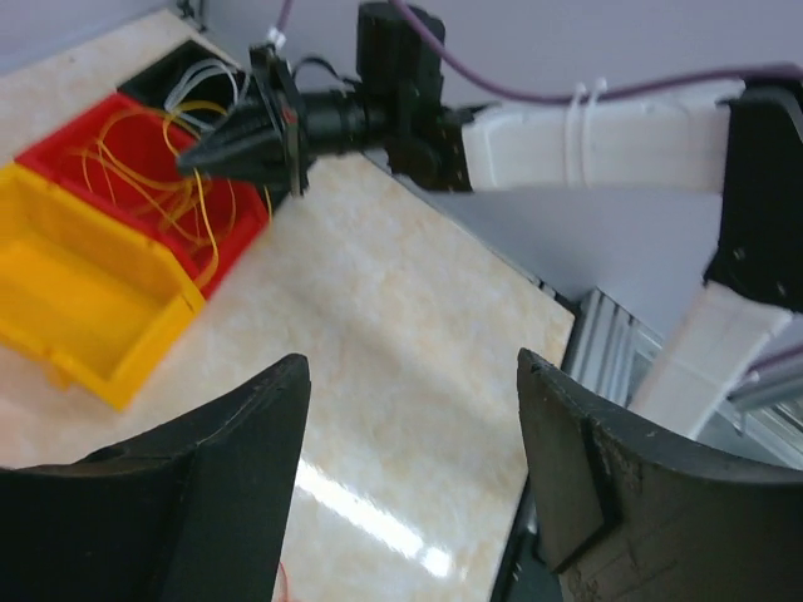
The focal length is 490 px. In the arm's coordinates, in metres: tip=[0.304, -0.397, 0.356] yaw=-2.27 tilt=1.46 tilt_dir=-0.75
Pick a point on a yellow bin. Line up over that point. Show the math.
Yellow bin: pixel (98, 300)
Going straight down, the gripper lands at: (245, 524)
Offset right in the image ~ -0.164 m
Offset up in the image ~ 0.173 m
Image right, in the arm's axes = (cos(yaw), sin(yaw)) = (cos(-2.27), sin(-2.27)) = (-0.644, -0.765)
Image up, in the arm's axes = (-sin(yaw), cos(yaw)) = (0.765, -0.644)
Move = offset right * image right + offset up * image up = -0.164 * (-0.644, -0.765) + 0.173 * (0.765, -0.644) = (0.238, 0.014) m
New position = tip + move = (0.304, -0.397) + (0.238, 0.014) = (0.542, -0.383) m
Length of the move = sqrt(0.238**2 + 0.014**2) = 0.238 m
Already lined up (within 0.02 m)? 0.238 >= 0.02, so no
